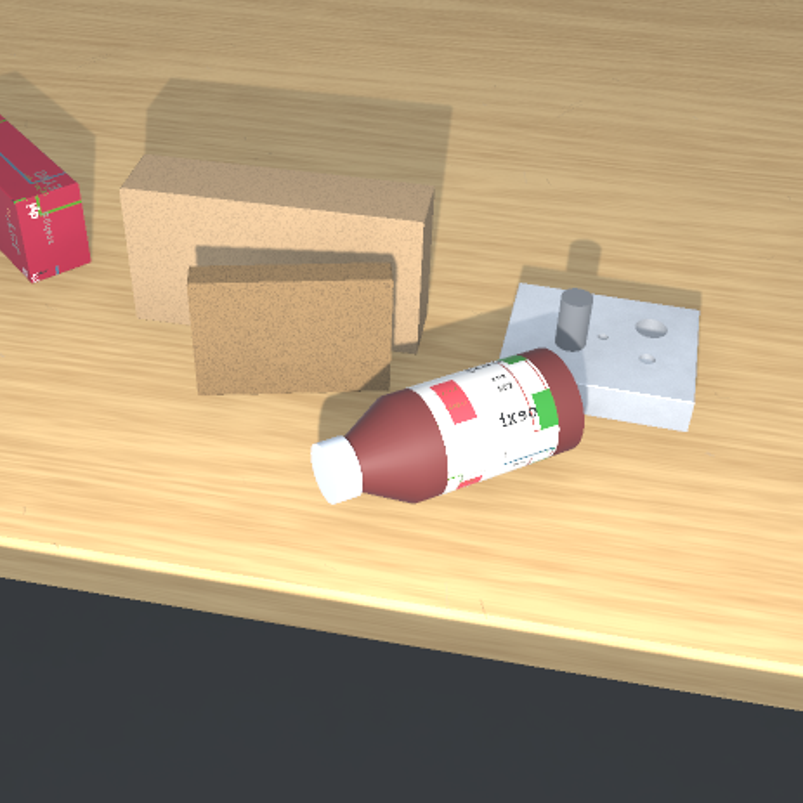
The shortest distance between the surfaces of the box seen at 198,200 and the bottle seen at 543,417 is 2.5 inches.
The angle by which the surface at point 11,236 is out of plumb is 0 degrees.
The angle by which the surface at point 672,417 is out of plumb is 0 degrees.
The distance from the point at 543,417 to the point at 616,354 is 3.8 inches.
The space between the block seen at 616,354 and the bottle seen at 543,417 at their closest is 0.2 inches.
